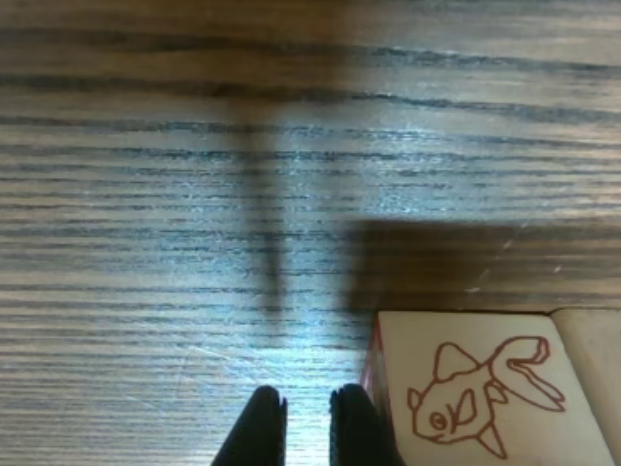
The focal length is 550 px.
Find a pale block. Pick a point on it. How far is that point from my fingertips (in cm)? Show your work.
Where the fingertips would meet: at (294, 415), depth ≈ 9.5 cm
Pale block: at (472, 382), depth ≈ 8.3 cm
Ahead = object depth - fingertip depth = 8.3 - 9.5 = -1.2 cm
Right of the fingertips ≈ 2.7 cm
Down from the fingertips ≈ -0.9 cm
Distance = sqrt(ahead^2 + right^2 + down^2) = sqrt((-1.2)^2 + 2.7^2 + (-0.9)^2) = 3.1 cm
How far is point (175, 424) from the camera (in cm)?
12.1
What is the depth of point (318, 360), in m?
0.105
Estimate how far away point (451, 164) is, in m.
0.075
